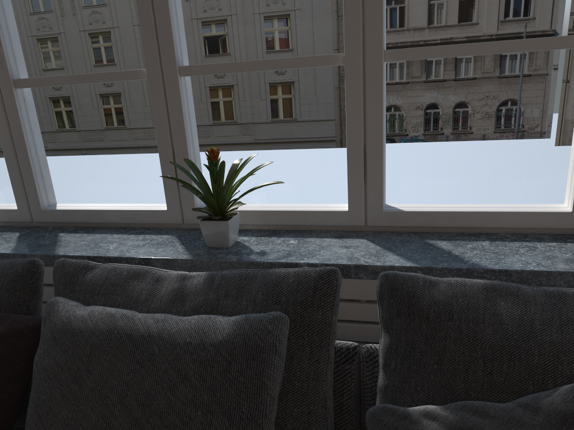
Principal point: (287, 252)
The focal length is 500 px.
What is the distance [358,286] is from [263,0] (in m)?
58.2

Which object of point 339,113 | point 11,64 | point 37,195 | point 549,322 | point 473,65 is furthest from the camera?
point 339,113

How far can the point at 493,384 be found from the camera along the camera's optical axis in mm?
1026

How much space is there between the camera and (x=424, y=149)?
5108 centimetres

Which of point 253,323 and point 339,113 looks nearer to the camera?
point 253,323

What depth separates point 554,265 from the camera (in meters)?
1.32

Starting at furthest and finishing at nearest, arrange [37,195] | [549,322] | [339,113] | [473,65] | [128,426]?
[339,113] → [473,65] → [37,195] → [128,426] → [549,322]

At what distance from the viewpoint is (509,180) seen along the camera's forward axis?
138 feet

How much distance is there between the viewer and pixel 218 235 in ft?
5.33

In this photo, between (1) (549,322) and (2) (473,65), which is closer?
(1) (549,322)

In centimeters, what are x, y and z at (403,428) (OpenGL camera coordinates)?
(23, -35, -99)

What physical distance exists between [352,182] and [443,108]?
54.3 meters

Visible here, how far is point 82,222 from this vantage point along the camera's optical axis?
2.00m

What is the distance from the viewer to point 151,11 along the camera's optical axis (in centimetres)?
164

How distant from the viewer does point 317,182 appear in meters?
49.0

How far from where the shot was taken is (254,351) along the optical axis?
1094 mm

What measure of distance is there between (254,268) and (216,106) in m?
59.1

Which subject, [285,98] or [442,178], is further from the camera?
[285,98]

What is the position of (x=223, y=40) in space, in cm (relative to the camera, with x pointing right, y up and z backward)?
(-708, 2363, -5514)

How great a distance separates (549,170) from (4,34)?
3998 cm

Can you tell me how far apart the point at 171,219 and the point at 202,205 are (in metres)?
34.2

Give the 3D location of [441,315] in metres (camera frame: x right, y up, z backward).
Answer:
(0.34, -0.14, -1.09)

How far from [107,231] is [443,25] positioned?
180 feet
